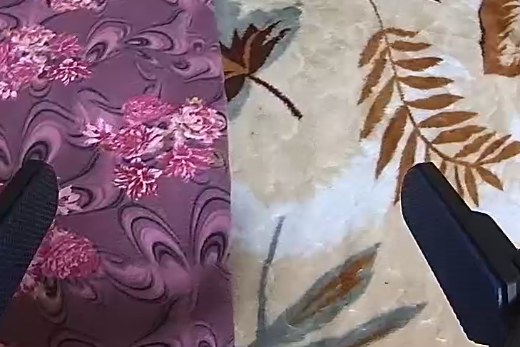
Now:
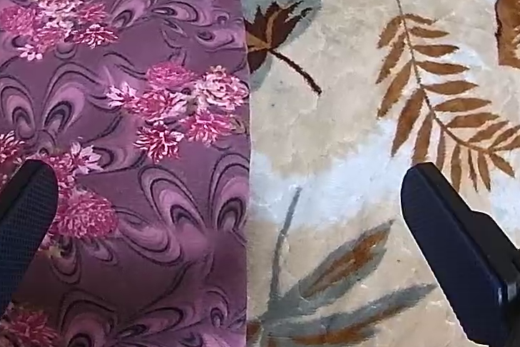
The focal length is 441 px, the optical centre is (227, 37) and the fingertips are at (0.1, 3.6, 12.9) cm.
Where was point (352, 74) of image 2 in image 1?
[333, 96]
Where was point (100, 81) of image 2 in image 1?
[75, 118]
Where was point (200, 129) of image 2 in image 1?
[178, 165]
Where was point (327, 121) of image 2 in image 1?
[309, 146]
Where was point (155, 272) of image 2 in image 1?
[140, 309]
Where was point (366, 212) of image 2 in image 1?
[352, 237]
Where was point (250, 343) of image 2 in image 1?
out of view
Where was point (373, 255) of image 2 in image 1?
[360, 279]
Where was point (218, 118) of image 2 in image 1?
[196, 153]
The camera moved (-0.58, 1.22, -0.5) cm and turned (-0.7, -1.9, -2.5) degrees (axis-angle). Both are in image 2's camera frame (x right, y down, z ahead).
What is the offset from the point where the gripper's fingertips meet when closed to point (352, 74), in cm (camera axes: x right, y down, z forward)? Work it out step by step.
Match in image 1: (333, 96)
Lens distortion: small
Without the rotation = (333, 96) rotated by (0.7, 1.9, 2.5) degrees = (346, 96)
Parallax in y = 96 - 74 = 22 px
Pixels from centre = 96 - 37 = 59 px
Depth = (focal length * move down - pixels from centre * move ahead) / parallax = (441 * 1.22 - 59 * (-0.5)) / 22 = (538.02 - (-29.5)) / 22 = 567.52 / 22 = 25.8 cm
Right of the camera: about 7.6 cm
Down from the camera: about 2.3 cm
From the fingertips = (right, down, depth) - fingertips = (7.6, 2.3, 25.8) - (0.1, 3.6, 12.9) = (7.5, -1.3, 12.9) cm
Between the fingers? no
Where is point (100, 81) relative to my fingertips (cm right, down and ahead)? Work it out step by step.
Match in image 1: (75, 118)
Lens distortion: too large to triangulate
Estimated depth: about 21.1 cm
Right of the camera: about -6.3 cm
Down from the camera: about 2.2 cm
From the fingertips = (right, down, depth) - fingertips = (-6.3, 2.2, 21.1) - (0.1, 3.6, 12.9) = (-6.4, -1.4, 8.2) cm
Between the fingers? no
